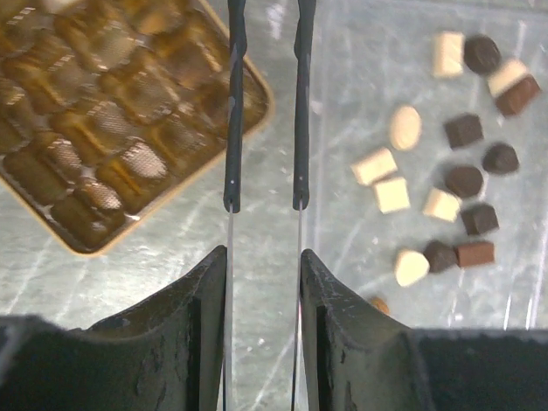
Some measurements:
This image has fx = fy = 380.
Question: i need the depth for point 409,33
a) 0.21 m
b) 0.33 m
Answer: b

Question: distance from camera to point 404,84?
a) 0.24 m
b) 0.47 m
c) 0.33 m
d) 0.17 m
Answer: c

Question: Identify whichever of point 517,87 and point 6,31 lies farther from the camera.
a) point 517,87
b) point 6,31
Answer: a

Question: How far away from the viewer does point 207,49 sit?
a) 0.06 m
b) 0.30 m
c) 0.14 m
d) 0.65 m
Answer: b

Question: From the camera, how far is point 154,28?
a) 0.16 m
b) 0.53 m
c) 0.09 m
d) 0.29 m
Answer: d

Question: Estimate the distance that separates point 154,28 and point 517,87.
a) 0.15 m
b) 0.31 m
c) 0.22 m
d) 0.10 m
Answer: b

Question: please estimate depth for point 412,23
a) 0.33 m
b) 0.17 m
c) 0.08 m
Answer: a

